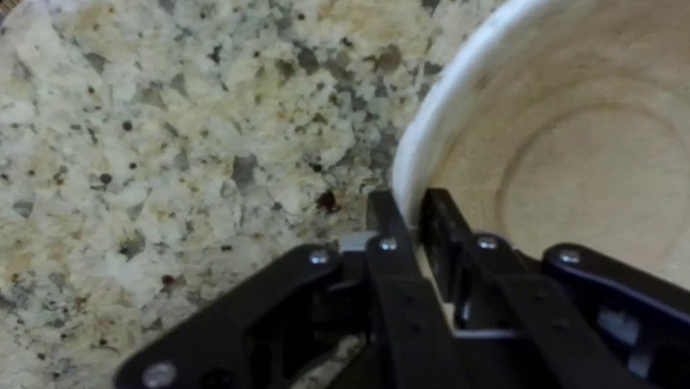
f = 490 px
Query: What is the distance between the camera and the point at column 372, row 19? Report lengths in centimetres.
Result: Maybe 18.2 centimeters.
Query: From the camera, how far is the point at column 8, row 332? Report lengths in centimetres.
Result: The depth is 19.3 centimeters.
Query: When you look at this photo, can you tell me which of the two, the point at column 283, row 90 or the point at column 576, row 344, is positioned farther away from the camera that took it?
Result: The point at column 283, row 90 lies farther out.
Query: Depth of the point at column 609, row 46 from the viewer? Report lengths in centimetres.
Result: Around 18.0 centimeters.
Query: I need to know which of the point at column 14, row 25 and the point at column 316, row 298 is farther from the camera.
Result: The point at column 14, row 25 is more distant.
